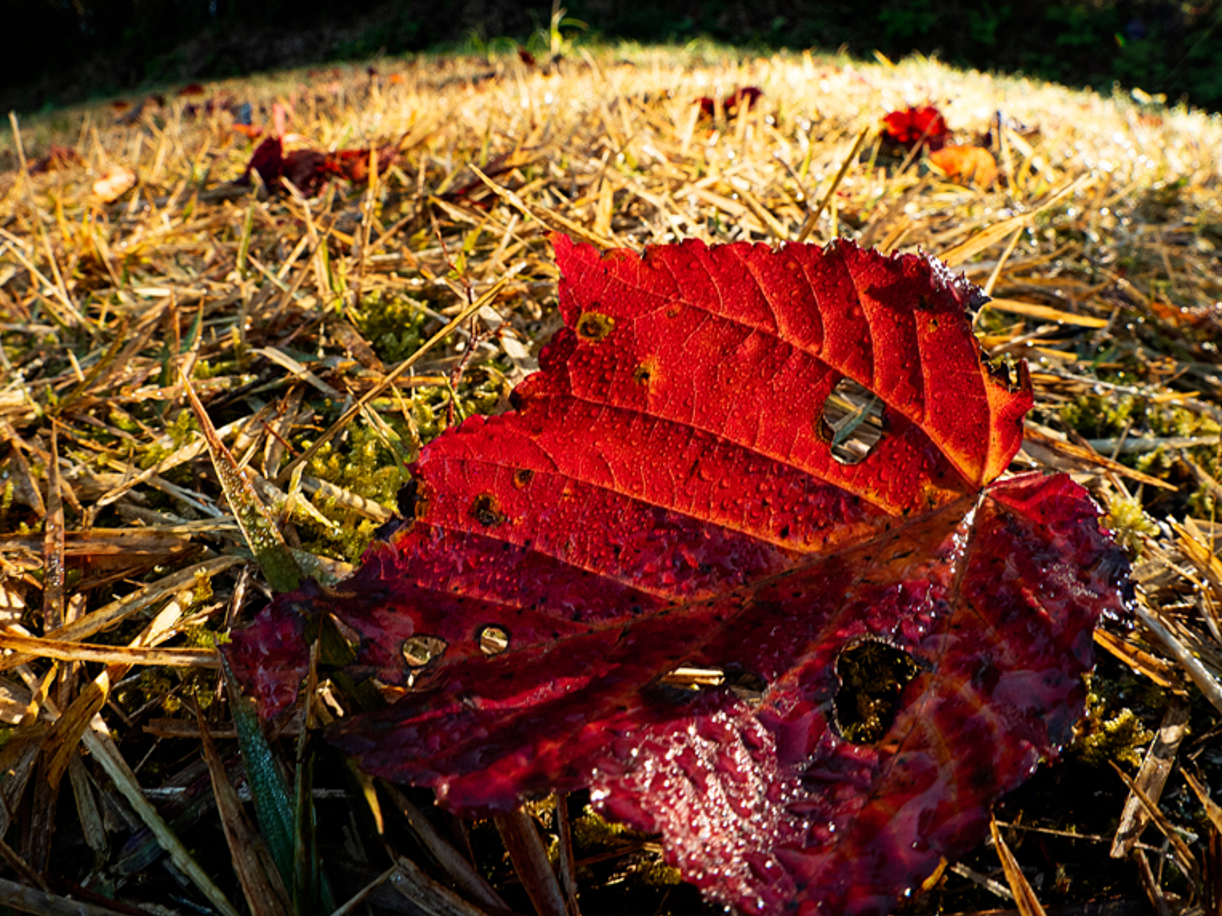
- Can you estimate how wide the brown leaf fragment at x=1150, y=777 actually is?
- approximately 3 mm
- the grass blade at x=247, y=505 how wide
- approximately 3 mm
